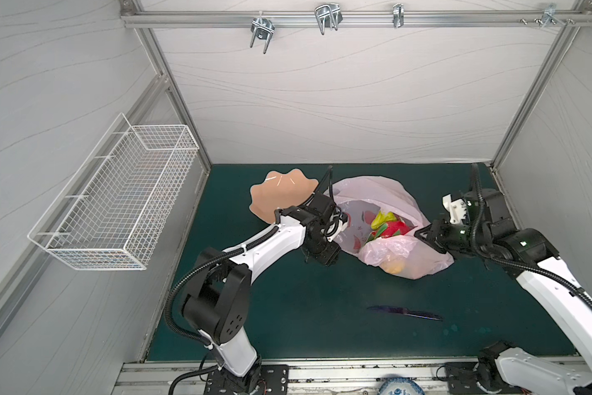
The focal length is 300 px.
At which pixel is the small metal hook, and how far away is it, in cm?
(398, 17), 80.9 cm
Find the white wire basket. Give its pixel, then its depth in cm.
(110, 214), 69.3 cm
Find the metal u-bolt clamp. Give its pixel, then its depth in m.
(262, 27), 0.808 m
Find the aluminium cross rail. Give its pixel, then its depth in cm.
(313, 17), 68.9 cm
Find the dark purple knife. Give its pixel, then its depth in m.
(414, 313), 0.872 m
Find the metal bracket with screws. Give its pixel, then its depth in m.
(550, 15), 0.785 m
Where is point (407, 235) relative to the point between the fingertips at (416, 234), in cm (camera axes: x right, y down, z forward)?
-1.9, 0.2, 1.0
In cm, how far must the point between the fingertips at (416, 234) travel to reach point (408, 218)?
4.5
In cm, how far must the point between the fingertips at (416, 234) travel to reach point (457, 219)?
11.0
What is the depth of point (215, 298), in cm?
48.5
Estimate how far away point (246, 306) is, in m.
0.490
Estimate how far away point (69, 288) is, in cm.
62.3
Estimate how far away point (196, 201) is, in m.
1.172
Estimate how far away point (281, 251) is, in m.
0.579
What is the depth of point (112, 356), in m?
0.739
